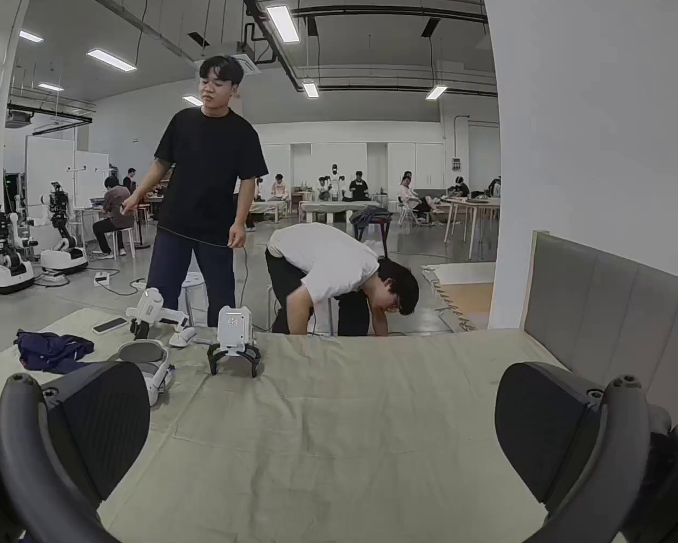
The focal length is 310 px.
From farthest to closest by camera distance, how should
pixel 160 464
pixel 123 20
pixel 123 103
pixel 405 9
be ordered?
pixel 123 103 > pixel 123 20 > pixel 405 9 > pixel 160 464

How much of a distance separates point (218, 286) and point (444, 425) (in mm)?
1271

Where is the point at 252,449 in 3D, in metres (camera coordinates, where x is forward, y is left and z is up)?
(0.591, 0.178, -0.395)

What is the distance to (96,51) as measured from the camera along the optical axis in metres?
3.068

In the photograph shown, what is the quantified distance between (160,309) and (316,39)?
8.650 m

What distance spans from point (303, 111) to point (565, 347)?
28.253ft

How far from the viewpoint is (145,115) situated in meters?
7.375

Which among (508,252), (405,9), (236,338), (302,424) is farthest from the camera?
(405,9)

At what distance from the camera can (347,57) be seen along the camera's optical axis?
752.9 centimetres

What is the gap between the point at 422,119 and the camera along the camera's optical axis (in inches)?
309.86

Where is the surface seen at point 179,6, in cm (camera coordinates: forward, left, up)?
(436.9, 354.2, 571.4)

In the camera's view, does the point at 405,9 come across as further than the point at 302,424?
Yes

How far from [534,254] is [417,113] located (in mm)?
8265

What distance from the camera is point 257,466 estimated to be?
545 millimetres

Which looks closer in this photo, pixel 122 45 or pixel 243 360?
pixel 243 360

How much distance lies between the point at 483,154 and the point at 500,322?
26.721ft

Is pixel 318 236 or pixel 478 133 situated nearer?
pixel 318 236

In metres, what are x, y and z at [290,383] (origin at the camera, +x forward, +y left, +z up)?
(0.842, 0.132, -0.321)

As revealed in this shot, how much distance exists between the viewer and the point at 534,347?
3.079 feet

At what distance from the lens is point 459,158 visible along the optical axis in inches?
313.24

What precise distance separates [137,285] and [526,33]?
369.2 cm

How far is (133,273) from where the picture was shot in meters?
3.199

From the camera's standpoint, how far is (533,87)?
940 millimetres
